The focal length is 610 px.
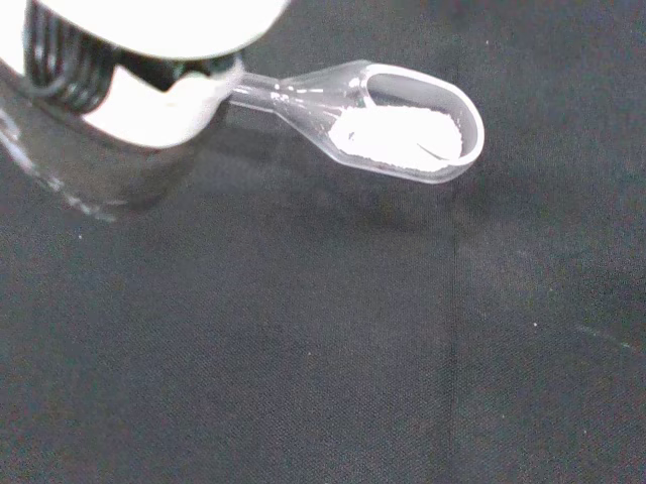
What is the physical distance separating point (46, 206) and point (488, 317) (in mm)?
147

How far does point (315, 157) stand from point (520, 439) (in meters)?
0.11

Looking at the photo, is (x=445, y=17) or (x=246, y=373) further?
(x=445, y=17)

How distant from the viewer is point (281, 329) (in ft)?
0.62

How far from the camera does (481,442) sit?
0.18m

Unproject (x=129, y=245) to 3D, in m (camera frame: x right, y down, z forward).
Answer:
(-0.063, 0.001, 0.198)

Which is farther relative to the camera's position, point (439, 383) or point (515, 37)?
point (515, 37)

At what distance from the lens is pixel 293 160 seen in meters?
0.22

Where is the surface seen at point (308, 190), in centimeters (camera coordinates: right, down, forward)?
(-0.6, -1.8, 21.3)

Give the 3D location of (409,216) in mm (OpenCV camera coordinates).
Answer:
(29, -9, 212)

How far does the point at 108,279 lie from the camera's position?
0.632 feet

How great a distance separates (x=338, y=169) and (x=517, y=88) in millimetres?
82

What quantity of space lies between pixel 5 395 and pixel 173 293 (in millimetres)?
53

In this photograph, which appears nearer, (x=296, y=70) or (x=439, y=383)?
(x=439, y=383)

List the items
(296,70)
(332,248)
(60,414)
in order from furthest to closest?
(296,70) → (332,248) → (60,414)

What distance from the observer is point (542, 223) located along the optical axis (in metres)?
0.21

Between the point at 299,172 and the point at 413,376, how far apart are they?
0.08 m

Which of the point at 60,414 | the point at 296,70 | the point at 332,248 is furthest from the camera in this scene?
the point at 296,70

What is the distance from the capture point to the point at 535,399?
0.19 metres

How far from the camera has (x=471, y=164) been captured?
210 millimetres

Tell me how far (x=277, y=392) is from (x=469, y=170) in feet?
0.34

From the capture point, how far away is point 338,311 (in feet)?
0.64

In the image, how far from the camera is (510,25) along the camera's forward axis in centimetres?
25.7
